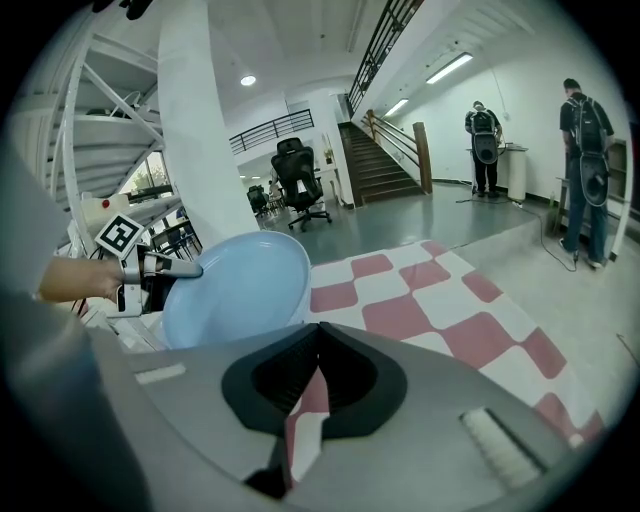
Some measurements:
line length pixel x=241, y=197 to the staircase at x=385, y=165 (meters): 3.3
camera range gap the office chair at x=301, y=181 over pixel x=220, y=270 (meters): 1.5
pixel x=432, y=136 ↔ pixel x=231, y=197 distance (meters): 4.7
